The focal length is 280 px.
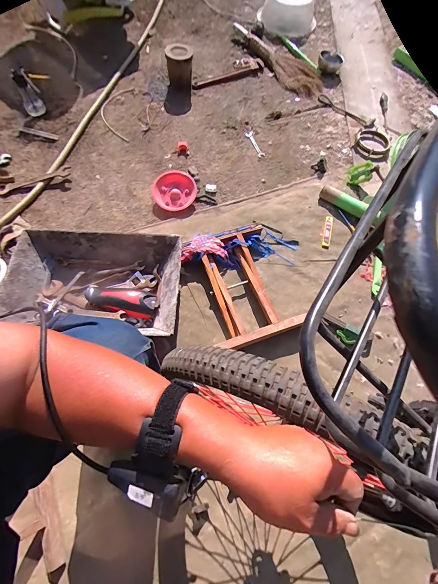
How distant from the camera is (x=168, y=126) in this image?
1143 mm

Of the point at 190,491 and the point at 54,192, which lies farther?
the point at 54,192

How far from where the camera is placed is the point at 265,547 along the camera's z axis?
62.3 cm

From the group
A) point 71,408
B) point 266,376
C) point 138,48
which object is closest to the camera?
point 71,408

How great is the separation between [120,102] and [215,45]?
0.510 meters

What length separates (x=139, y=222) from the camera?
1.014 m

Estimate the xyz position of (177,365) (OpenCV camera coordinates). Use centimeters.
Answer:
(-6.3, 11.1, 41.2)

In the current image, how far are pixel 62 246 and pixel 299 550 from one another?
1032 millimetres

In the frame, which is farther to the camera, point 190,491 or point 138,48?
point 138,48

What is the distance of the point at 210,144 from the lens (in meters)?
1.127

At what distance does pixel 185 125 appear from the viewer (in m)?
1.156

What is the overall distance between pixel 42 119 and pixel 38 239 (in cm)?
76.6

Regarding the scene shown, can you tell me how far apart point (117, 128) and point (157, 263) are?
28.77 inches

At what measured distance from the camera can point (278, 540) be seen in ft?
2.081

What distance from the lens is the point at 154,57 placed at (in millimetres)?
1240

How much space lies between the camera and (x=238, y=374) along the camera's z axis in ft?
1.094

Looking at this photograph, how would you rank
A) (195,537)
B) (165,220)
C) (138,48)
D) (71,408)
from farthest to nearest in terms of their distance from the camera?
(138,48) → (165,220) → (195,537) → (71,408)

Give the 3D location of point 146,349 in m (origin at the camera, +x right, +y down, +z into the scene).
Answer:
(-0.104, 0.082, 0.391)

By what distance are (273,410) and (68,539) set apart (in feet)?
2.232

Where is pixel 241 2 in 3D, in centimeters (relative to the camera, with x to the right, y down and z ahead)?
(11.0, -142.6, 136.0)

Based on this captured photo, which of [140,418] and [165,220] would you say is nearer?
[140,418]

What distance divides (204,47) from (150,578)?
6.007 feet

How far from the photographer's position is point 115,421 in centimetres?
24.4
